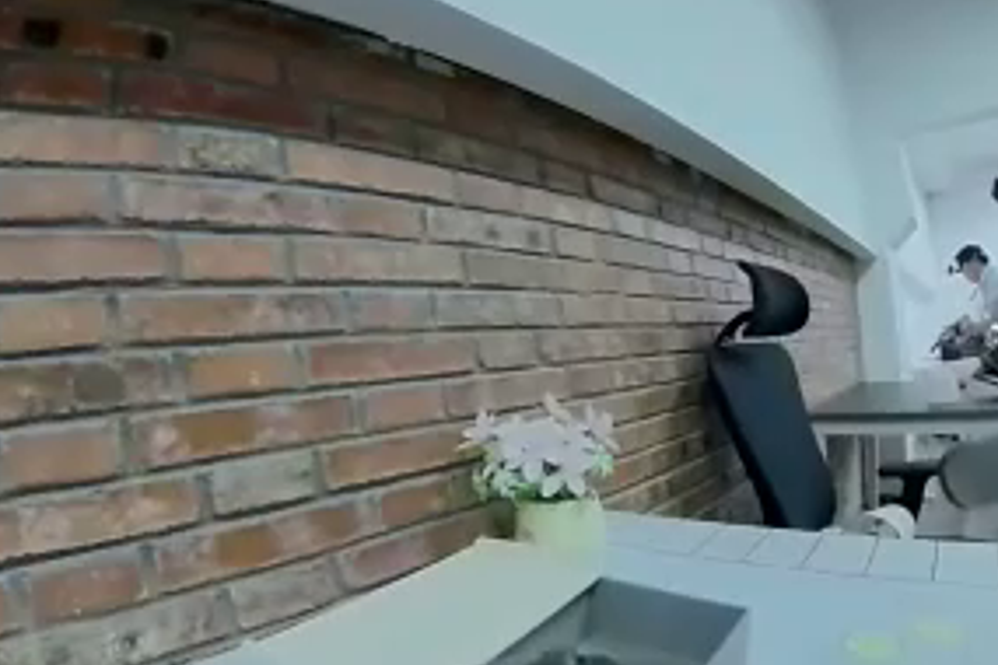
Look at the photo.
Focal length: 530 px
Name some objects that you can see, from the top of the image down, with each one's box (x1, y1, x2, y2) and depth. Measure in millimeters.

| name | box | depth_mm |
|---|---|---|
| black office chair | [707, 262, 931, 532] | 1146 |
| potted white flower | [462, 396, 616, 550] | 608 |

